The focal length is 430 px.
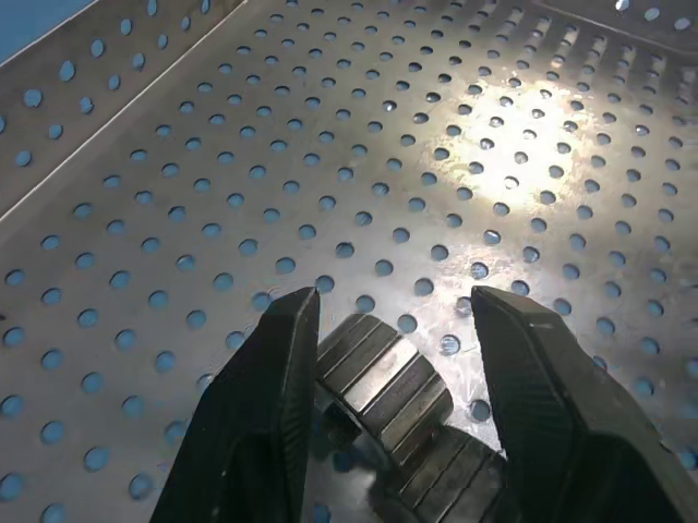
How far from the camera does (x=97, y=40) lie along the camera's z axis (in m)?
0.158

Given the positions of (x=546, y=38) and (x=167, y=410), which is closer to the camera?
(x=167, y=410)

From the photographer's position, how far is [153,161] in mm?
160

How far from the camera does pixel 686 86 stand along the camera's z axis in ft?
0.668

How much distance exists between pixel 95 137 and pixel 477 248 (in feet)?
0.488

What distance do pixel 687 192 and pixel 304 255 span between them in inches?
6.18

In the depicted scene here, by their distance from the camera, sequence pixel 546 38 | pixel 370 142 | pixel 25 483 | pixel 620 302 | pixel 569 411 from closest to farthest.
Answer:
pixel 569 411
pixel 25 483
pixel 620 302
pixel 370 142
pixel 546 38

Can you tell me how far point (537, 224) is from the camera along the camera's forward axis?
16.0 cm

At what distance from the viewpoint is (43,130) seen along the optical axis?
0.150 metres

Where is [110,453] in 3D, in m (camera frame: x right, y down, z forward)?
(-0.064, 0.051, 0.113)

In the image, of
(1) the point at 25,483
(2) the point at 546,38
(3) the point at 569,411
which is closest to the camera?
(3) the point at 569,411

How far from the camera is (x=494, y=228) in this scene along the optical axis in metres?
0.158

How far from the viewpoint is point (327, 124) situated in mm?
175

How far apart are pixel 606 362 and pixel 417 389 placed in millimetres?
76

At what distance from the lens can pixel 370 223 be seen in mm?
154

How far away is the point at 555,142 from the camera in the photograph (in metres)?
0.182

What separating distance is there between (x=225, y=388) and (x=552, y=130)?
17.7 cm

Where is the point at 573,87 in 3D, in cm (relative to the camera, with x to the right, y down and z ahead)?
(10.5, -8.2, 19.9)

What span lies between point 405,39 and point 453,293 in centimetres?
13.3

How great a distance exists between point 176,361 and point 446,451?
0.080m

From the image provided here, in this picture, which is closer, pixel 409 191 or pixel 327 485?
pixel 327 485

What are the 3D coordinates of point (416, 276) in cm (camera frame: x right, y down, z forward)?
(2.3, 0.5, 14.6)

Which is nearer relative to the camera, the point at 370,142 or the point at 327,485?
the point at 327,485
